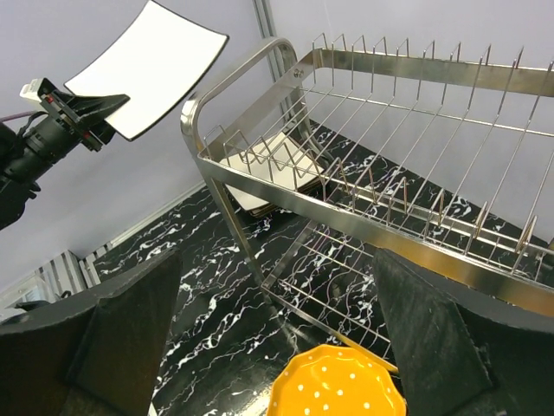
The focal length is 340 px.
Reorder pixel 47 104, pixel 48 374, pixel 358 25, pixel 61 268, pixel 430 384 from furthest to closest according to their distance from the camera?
pixel 61 268, pixel 358 25, pixel 47 104, pixel 430 384, pixel 48 374

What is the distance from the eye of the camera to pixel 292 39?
2.741 ft

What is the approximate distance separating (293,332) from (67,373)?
1.853 feet

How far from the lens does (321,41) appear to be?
749 mm

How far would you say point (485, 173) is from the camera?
2.043 feet

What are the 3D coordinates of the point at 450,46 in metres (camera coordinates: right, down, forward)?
(0.267, -0.259, 0.526)

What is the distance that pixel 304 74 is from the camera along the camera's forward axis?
18.83 inches

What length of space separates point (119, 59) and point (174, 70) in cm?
12.2

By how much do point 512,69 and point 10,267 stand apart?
3.423 ft

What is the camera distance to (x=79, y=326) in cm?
7.5

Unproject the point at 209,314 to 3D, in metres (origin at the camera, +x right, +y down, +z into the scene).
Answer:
(-0.138, 0.200, 0.661)

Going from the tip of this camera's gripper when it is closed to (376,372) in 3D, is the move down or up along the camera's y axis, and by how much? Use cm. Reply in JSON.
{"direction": "down", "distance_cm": 21.8}

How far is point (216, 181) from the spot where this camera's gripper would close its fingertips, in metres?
0.287

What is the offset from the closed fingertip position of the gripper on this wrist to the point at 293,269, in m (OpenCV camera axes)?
(0.029, 0.098, 0.536)

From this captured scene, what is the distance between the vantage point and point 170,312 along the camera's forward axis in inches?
5.33

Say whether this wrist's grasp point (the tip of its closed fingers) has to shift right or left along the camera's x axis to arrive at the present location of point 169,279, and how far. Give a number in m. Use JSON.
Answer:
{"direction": "left", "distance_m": 0.042}

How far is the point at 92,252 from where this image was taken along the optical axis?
2.963ft

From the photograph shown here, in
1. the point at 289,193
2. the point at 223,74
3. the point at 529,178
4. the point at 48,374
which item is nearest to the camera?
the point at 48,374

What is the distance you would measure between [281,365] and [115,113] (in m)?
0.485

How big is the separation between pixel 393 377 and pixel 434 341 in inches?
19.18

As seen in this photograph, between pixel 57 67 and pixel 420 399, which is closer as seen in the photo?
pixel 420 399

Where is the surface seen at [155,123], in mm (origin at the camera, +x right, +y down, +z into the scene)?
(-181, -128, 489)

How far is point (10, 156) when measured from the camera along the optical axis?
0.487m

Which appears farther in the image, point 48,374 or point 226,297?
point 226,297

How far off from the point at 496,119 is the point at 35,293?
101.5cm

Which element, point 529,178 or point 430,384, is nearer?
point 430,384

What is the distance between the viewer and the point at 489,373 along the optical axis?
6.7 centimetres
